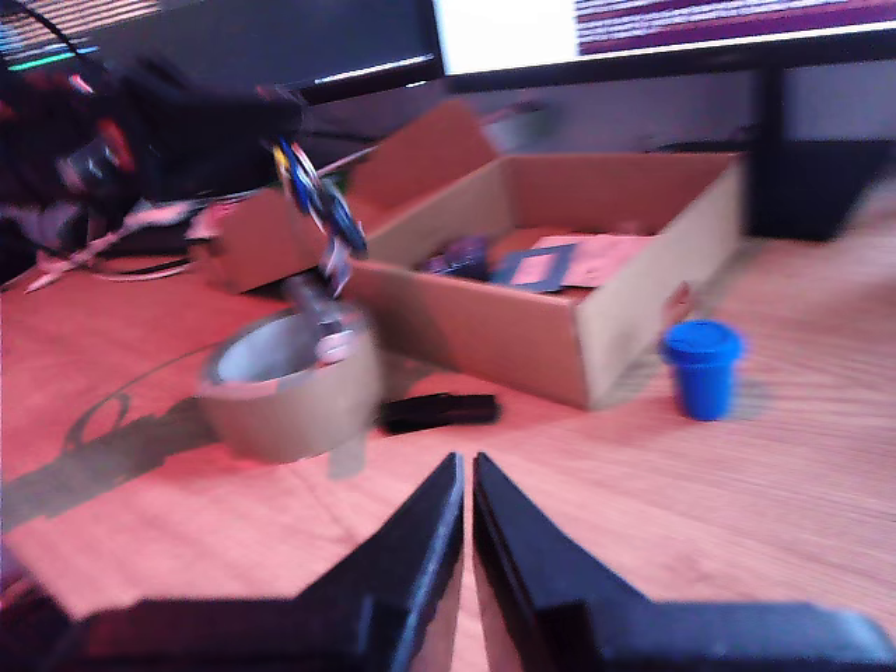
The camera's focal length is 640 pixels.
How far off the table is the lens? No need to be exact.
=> approx. 227 mm
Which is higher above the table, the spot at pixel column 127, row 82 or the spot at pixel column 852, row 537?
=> the spot at pixel column 127, row 82
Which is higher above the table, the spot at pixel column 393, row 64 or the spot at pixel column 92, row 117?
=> the spot at pixel column 92, row 117
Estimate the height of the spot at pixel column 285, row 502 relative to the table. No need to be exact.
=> approx. 0 mm
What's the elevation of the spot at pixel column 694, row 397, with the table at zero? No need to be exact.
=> approx. 16 mm
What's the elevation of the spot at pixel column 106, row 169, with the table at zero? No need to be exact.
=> approx. 178 mm
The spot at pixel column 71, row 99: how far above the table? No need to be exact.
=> approx. 209 mm
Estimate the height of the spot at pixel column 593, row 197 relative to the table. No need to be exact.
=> approx. 34 mm
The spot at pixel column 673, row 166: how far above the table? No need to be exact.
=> approx. 62 mm
